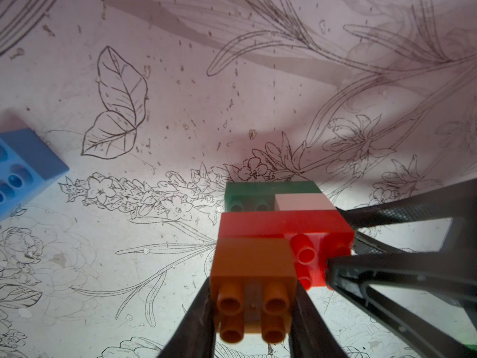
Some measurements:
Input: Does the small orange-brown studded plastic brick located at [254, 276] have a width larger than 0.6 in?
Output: yes
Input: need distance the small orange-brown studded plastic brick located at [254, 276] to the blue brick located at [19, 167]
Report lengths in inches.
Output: My estimate is 5.7 in.
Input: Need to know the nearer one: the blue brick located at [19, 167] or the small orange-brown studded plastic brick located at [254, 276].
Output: The small orange-brown studded plastic brick is nearer.
